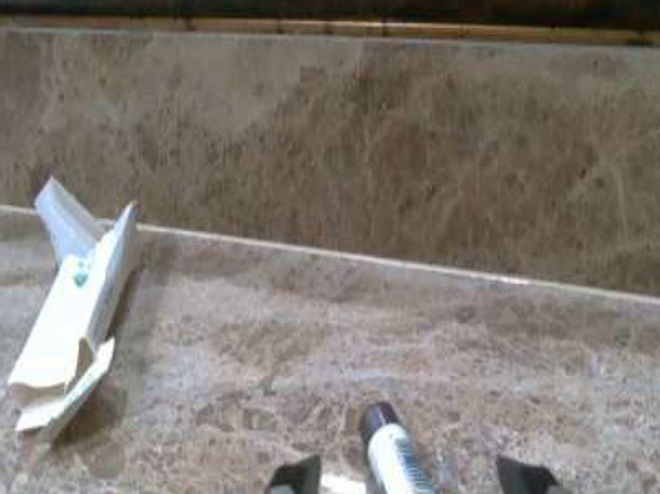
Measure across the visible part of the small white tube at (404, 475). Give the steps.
True size ~ 2.3 cm
Edge pixels: (377, 488), (423, 467)
Size in the image = sqrt((423 - 377)**2 + (488 - 467)**2) = 51 px
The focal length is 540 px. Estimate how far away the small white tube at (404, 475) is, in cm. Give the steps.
Depth = focal length * true size / size in the image = 540 * 2.3 / 51 = 24.4 cm
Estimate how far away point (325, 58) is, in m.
0.361
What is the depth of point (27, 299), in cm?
39.7
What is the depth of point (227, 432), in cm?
29.9
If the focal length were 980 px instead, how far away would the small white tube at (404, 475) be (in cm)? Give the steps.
Depth = focal length * true size / size in the image = 980 * 2.3 / 51 = 44.2 cm
